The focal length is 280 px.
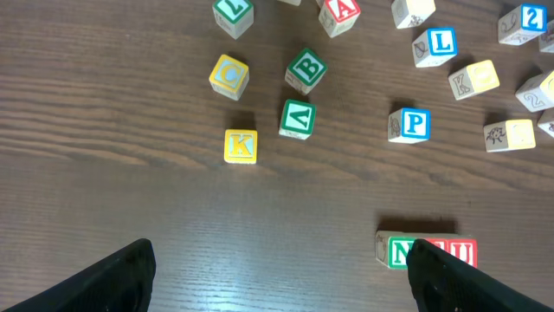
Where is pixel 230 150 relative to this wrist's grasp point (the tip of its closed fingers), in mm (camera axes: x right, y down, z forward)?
(-44, -39, 169)

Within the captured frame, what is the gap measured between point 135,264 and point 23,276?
28.6 centimetres

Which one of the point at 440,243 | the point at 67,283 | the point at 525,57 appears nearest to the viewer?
the point at 67,283

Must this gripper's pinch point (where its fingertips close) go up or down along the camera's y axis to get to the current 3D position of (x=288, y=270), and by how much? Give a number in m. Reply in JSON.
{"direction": "down", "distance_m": 0.083}

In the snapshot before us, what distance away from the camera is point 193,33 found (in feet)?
0.989

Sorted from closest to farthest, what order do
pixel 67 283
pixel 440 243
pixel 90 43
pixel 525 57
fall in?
pixel 67 283 → pixel 440 243 → pixel 90 43 → pixel 525 57

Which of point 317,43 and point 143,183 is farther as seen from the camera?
point 317,43

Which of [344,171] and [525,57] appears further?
[525,57]

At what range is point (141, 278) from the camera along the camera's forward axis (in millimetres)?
87

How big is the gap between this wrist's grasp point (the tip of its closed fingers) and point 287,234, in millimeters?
201

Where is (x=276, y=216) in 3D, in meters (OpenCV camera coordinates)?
(-0.003, 0.062, 0.291)

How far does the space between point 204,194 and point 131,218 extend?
0.076 m

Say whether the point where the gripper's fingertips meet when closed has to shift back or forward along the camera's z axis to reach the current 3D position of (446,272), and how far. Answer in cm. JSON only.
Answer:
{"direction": "back", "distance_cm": 2.1}

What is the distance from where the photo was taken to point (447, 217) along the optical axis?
0.305m

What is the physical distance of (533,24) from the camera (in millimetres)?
301

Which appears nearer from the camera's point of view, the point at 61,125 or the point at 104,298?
the point at 104,298

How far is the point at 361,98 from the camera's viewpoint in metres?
0.309

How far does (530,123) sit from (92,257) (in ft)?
1.528

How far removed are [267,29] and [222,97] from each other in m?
0.091

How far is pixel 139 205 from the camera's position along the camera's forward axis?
28.2cm

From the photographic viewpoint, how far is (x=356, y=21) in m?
0.317

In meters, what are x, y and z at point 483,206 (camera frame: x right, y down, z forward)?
(0.227, 0.056, 0.309)

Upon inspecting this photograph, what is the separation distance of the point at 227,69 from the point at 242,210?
0.140 meters

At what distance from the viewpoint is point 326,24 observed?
305 millimetres

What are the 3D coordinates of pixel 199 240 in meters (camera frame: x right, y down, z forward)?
(-0.080, 0.085, 0.283)

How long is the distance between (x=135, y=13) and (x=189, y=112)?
12.3 centimetres

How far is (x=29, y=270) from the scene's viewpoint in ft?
0.881
